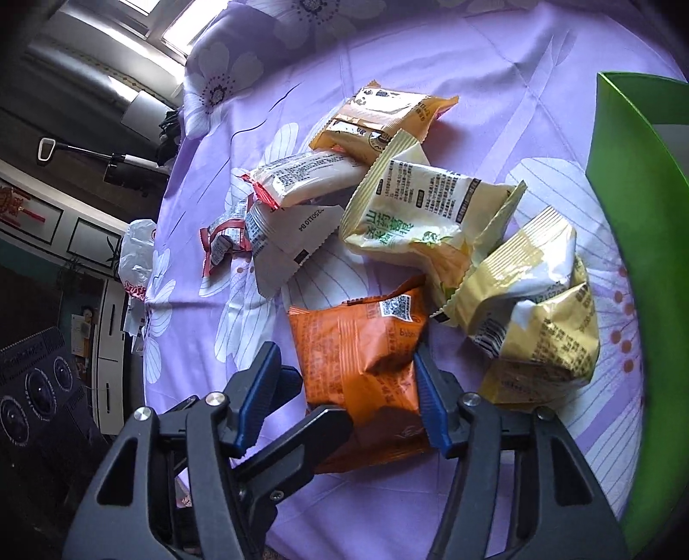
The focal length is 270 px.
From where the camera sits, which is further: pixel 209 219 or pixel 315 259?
pixel 209 219

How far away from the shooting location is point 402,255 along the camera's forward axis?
132 mm

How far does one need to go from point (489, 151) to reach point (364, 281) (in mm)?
115

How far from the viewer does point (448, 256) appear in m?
0.105

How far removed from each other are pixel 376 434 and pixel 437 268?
0.077 m

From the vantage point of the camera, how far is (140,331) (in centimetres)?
64.5

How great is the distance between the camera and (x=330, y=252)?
0.586ft

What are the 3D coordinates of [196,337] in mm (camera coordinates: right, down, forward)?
(-156, 59, 239)

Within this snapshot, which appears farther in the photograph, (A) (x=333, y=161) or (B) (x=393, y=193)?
(A) (x=333, y=161)

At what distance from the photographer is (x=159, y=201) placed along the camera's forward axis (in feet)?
3.736

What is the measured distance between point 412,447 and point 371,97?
217 millimetres

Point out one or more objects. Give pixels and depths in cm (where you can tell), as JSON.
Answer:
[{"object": "orange snack packet", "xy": [366, 353], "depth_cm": 10.0}, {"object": "crumpled gold packet", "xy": [534, 310], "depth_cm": 6.2}, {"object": "orange-yellow packet", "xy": [379, 116], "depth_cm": 14.7}, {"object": "green box wall", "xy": [633, 241]}, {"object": "pale yellow packet", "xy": [431, 216], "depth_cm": 11.5}, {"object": "white plastic bag", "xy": [138, 259], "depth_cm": 59.3}]

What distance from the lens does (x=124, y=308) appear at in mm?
1459

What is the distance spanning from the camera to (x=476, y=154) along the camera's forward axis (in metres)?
0.138

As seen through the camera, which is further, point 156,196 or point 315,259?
point 156,196

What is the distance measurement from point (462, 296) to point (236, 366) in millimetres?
176

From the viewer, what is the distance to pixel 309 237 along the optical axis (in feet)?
0.541

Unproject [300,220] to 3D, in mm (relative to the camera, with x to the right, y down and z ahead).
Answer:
(-28, -37, 159)
